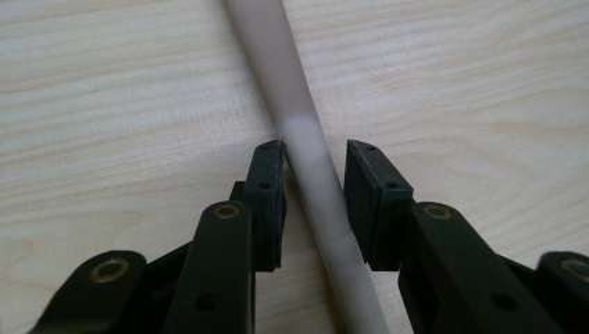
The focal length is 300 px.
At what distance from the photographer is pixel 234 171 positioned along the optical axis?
11.8 centimetres

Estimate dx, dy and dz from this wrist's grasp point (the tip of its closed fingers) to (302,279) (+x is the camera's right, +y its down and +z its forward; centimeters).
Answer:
(-0.7, 4.0, 0.1)

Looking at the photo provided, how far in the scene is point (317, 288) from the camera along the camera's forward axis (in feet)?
0.368

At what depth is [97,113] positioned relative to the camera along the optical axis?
11.8 centimetres

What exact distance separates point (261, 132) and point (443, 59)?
0.279 feet

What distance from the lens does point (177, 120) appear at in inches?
4.71

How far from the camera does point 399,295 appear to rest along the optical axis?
0.372ft

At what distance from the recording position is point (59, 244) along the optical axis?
110 mm

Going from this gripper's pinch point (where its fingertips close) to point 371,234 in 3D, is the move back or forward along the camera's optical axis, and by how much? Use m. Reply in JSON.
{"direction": "back", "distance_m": 0.033}

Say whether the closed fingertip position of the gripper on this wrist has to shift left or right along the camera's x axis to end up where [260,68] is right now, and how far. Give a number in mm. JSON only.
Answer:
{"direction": "left", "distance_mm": 22}

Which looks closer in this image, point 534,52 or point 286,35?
point 286,35

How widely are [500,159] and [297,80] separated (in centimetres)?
9.1

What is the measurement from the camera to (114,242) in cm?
11.1

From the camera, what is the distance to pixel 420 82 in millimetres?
128

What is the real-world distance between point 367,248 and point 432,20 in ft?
0.360

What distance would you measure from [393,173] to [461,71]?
8.0 centimetres

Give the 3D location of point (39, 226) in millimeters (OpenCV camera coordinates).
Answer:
(-94, 22, 111)

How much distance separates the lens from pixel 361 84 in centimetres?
12.6

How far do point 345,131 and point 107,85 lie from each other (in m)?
0.097

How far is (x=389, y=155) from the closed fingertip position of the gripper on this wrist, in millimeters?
31

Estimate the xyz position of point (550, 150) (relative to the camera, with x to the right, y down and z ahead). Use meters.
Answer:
(0.108, -0.007, 0.126)

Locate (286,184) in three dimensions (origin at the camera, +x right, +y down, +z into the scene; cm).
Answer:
(-0.3, 0.6, 11.5)

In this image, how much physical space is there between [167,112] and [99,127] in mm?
27

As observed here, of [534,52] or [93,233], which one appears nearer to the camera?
[93,233]
